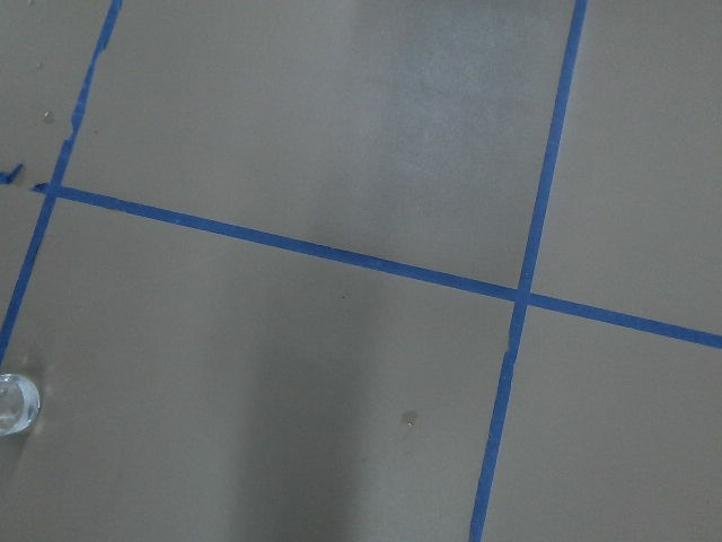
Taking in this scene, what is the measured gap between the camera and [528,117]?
0.438 metres

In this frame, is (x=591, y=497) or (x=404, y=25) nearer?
(x=591, y=497)

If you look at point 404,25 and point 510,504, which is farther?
point 404,25

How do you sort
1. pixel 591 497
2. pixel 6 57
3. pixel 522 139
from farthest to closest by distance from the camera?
pixel 6 57
pixel 522 139
pixel 591 497

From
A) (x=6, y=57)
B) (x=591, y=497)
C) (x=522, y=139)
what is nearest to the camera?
(x=591, y=497)

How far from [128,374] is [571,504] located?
14.15 inches

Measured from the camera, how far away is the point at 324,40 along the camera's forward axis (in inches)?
17.88

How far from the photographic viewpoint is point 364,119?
0.443 metres

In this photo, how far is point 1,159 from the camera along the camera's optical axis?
1.474 ft

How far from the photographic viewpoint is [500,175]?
1.416 ft

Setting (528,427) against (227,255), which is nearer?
(528,427)

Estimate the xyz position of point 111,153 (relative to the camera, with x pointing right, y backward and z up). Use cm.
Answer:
(-21.5, -44.7, 10.0)

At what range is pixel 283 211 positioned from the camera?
43.4 centimetres

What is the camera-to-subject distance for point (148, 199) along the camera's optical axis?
440 mm

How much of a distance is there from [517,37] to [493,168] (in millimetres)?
119

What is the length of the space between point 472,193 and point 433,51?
130mm

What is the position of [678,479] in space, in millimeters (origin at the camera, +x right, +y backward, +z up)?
(239, -393, -159)

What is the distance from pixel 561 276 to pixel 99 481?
0.399 m

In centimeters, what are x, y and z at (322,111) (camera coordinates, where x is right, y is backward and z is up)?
(-3.4, -44.5, 13.5)

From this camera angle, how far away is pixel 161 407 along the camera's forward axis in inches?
16.32

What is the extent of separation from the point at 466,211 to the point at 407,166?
62 mm

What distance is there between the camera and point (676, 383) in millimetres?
403

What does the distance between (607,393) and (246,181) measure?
33.6 cm
